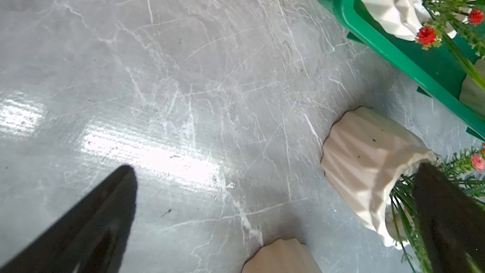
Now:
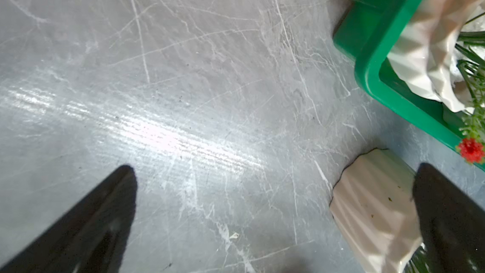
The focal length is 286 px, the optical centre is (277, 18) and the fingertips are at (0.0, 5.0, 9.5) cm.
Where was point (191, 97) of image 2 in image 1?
[189, 40]
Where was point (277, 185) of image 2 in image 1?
[270, 136]
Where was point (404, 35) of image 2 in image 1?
out of view
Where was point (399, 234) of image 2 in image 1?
[383, 167]
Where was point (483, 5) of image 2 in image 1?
out of view
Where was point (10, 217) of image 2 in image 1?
[24, 145]
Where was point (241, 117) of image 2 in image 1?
[235, 63]
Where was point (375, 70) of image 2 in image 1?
[350, 1]
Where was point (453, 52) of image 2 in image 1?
out of view
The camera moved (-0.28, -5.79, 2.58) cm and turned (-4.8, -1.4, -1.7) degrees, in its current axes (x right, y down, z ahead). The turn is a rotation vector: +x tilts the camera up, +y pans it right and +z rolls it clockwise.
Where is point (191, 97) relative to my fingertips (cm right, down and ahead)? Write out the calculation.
In image 1: (189, 40)
Lens distortion: small
Corrected for the turn = (189, 40) rotated by (4.8, 1.4, 1.7) degrees = (197, 13)
Parallax in y = 13 - 97 = -84 px
Pixels from centre = 13 - 18 = -5 px
Depth = (focal length * move down - pixels from centre * move ahead) / parallax = (286 * (-5.79) - (-5) * 2.58) / (-84) = (-1655.94 - (-12.9)) / (-84) = -1643.04 / (-84) = 19.6 cm
Right of the camera ~ -5.9 cm
Down from the camera ~ 5.1 cm
From the fingertips = (right, down, depth) - fingertips = (-5.9, 5.1, 19.6) - (0.0, 5.0, 9.5) = (-5.9, 0.1, 10.1) cm
Between the fingers? no
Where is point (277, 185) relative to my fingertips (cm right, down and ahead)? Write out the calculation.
In image 1: (270, 136)
Lens distortion: small
Corrected for the turn = (270, 136) rotated by (4.8, 1.4, 1.7) degrees = (274, 109)
Parallax in y = 109 - 185 = -76 px
Pixels from centre = 109 - 18 = 91 px
Depth = (focal length * move down - pixels from centre * move ahead) / parallax = (286 * (-5.79) - 91 * 2.58) / (-76) = (-1655.94 - 234.78) / (-76) = -1890.72 / (-76) = 24.9 cm
Right of the camera ~ 0.0 cm
Down from the camera ~ 13.6 cm
From the fingertips = (right, down, depth) - fingertips = (0.0, 13.6, 24.9) - (0.0, 5.0, 9.5) = (0.0, 8.6, 15.4) cm
Between the fingers? no
